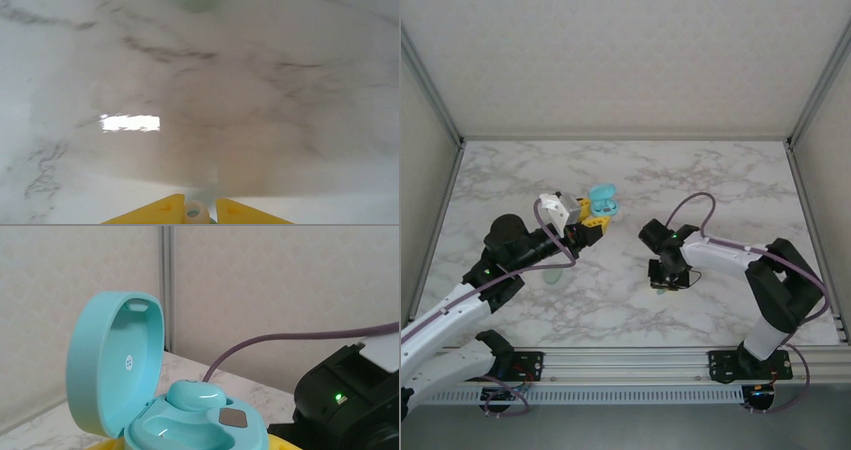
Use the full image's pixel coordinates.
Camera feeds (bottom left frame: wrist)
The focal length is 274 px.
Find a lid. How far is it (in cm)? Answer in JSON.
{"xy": [111, 358], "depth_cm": 9.8}
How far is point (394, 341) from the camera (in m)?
0.202
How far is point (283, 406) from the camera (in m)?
0.668
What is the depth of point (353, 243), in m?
0.576
